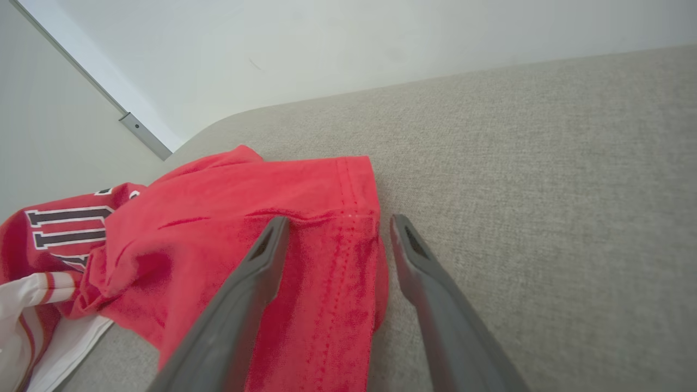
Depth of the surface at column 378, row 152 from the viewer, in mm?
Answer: 198 mm.
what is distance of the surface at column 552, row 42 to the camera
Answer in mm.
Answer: 263 mm.
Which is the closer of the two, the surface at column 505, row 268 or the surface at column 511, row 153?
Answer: The surface at column 505, row 268.
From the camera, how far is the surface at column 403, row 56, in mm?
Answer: 348 mm.
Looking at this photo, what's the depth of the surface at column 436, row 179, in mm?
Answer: 158 mm.
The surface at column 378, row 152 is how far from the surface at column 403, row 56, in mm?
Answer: 217 mm.
